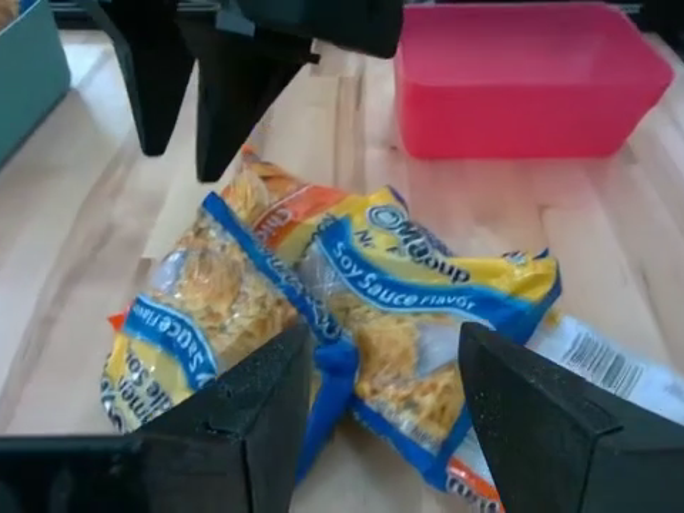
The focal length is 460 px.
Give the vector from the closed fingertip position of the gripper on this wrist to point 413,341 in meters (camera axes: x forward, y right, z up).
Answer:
(0.079, 0.019, -0.015)

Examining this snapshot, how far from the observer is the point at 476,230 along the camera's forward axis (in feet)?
1.004

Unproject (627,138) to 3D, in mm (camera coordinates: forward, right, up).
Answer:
(366, 229, 94)

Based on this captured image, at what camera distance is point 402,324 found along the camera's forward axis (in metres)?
0.196

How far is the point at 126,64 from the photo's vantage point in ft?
0.733

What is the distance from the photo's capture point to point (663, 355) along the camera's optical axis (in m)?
0.244

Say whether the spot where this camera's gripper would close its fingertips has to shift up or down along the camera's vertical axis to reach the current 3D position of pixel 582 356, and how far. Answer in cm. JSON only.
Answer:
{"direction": "down", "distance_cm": 2.3}

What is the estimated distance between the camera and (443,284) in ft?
0.665

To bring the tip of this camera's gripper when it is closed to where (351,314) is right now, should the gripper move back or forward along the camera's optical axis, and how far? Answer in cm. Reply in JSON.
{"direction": "forward", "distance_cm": 10.2}

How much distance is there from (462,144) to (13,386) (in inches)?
12.57

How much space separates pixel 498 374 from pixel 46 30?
0.454 metres

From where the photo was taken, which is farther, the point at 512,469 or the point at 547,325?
the point at 547,325

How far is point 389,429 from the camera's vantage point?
0.176m

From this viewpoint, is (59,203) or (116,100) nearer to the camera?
(59,203)

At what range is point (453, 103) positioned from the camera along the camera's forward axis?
0.315m

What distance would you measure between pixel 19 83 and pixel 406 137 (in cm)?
30.6

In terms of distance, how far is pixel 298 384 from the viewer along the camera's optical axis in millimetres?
88

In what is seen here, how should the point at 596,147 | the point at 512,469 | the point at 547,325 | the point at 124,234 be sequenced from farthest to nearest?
the point at 596,147 > the point at 124,234 > the point at 547,325 > the point at 512,469

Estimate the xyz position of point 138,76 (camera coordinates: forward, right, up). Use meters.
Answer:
(0.225, -0.099, 0.088)

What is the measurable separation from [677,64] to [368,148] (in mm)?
326

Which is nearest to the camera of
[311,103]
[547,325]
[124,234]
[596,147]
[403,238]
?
[547,325]

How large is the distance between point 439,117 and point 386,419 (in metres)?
0.223

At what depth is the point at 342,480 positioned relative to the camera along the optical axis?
208 mm

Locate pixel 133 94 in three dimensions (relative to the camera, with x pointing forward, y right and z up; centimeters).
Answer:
(23.0, -10.4, 8.0)

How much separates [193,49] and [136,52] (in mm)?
55

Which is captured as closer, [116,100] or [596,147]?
[596,147]

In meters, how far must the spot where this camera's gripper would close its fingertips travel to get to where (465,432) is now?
0.096
